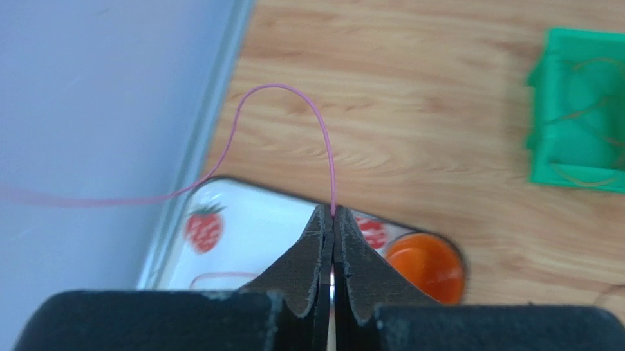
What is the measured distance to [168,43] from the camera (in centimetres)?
54.3

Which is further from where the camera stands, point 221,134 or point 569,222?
point 221,134

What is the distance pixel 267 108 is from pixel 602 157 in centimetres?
43.9

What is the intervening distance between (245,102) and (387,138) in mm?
204

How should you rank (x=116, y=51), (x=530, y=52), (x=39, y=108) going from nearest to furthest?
1. (x=39, y=108)
2. (x=116, y=51)
3. (x=530, y=52)

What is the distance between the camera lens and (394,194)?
526 millimetres

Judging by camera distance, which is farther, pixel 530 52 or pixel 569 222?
pixel 530 52

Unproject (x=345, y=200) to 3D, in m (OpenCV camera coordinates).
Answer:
(0.042, 0.032, 0.532)

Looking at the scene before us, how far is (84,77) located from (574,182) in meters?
0.534

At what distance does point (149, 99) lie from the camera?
20.81 inches

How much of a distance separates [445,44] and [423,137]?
0.145 metres

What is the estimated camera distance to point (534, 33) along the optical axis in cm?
56.2

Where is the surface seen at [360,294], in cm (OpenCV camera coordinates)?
(0.9, 2.1, 7.5)

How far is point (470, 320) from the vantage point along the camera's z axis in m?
0.032

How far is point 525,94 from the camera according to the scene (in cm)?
54.0

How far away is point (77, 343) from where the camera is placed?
32 millimetres

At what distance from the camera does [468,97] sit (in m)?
0.549

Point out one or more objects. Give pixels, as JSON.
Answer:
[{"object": "thin pink strand", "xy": [282, 85]}]
